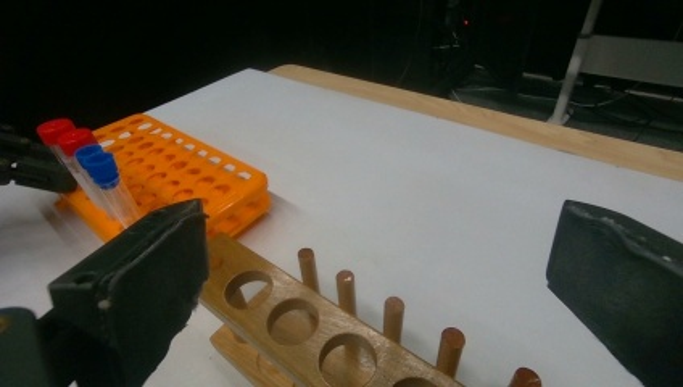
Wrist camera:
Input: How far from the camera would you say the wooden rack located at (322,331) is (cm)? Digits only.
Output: 14.6
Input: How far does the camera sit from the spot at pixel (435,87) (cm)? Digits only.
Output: 176.3
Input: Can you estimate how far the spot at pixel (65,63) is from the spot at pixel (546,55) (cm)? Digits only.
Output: 212.2
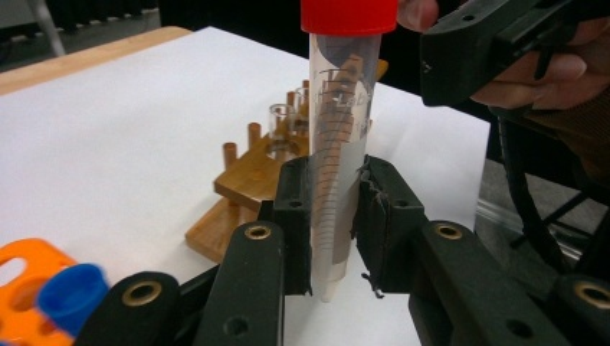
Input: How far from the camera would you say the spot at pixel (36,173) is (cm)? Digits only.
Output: 26.7
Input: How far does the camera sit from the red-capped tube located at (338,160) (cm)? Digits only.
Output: 7.8
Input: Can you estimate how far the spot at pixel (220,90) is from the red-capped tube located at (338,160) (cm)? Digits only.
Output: 37.2
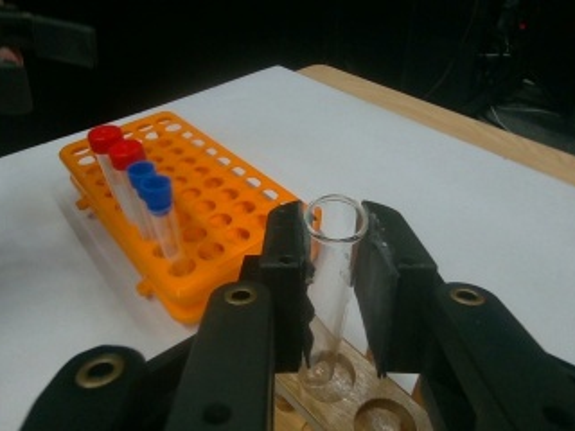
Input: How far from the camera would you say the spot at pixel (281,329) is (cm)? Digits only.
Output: 8.2
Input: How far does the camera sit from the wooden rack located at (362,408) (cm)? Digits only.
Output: 14.9
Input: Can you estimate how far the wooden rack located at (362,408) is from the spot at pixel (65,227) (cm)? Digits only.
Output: 32.5
